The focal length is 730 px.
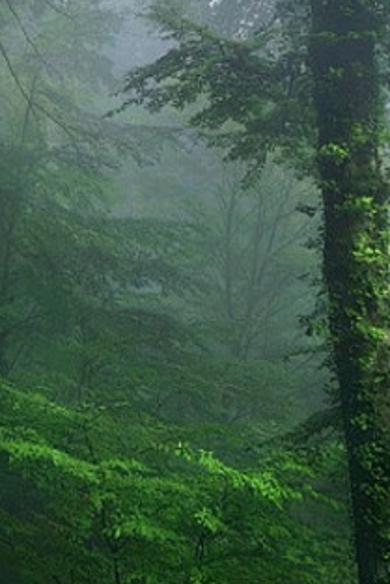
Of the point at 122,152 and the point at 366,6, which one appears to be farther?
the point at 122,152

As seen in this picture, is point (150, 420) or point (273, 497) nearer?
point (273, 497)

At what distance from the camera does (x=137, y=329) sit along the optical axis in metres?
9.77

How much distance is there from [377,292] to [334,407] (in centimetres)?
112

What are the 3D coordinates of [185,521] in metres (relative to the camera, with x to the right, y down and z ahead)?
(-0.07, 1.83, 5.80)

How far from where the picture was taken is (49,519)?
7.27m

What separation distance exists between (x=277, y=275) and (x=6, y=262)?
18.8 ft

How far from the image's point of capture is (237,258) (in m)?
14.2

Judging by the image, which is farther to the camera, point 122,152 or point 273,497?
point 122,152

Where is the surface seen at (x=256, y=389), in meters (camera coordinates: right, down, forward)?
(0.89, 1.39, 10.36)

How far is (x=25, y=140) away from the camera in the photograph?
39.4 ft

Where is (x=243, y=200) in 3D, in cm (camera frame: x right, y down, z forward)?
(99, -184, 1465)

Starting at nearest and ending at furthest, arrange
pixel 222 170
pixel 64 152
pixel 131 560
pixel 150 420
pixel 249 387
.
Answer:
pixel 131 560 → pixel 150 420 → pixel 249 387 → pixel 64 152 → pixel 222 170

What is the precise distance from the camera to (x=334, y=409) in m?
6.34

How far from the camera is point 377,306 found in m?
6.12

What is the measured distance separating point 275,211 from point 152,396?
5853mm

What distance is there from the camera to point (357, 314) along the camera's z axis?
6049mm

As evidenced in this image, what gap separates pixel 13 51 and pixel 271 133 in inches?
591

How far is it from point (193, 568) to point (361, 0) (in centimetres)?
512

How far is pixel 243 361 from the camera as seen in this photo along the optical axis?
11158 mm

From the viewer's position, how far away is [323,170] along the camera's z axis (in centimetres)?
656

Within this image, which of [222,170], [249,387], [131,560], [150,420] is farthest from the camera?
[222,170]

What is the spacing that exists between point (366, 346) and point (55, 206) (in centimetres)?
647
